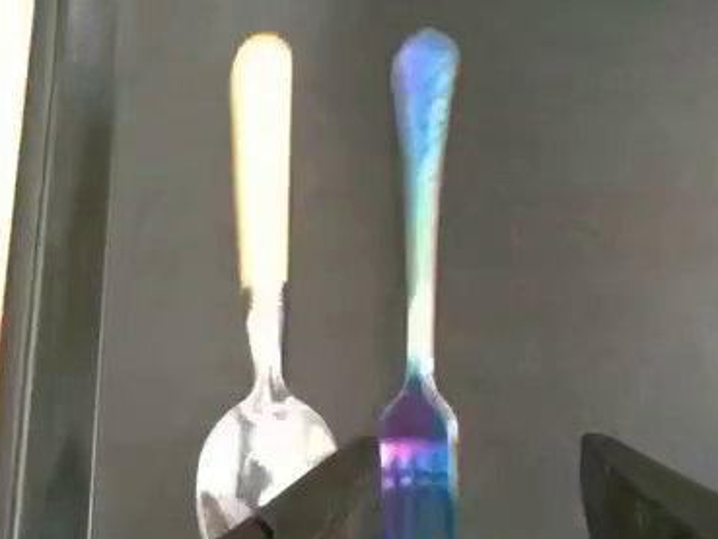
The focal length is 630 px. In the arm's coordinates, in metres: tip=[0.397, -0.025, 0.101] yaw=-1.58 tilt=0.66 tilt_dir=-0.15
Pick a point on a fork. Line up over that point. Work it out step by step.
Fork: pixel (419, 436)
Spot straight below the gripper: (424, 497)
Gap right in the picture ≈ -0.001 m
Gap up in the picture ≈ 0.020 m
Picture right, in the arm's axes = (cos(yaw), sin(yaw)) = (cos(-1.58), sin(-1.58)) = (-0.009, -1.000)
Picture up, in the arm's axes = (-sin(yaw), cos(yaw)) = (1.000, -0.009)
Move = gap right × picture right + gap up × picture up = -0.001 × (-0.009, -1.000) + 0.020 × (1.000, -0.009) = (0.020, 0.001) m
Target = tip + move = (0.397, -0.025) + (0.020, 0.001) = (0.417, -0.024) m
Distance to move = √(0.020² + 0.001²) = 0.02002 m
Already lined up (within 0.02 m)? 0.02002 ≥ 0.02, so no
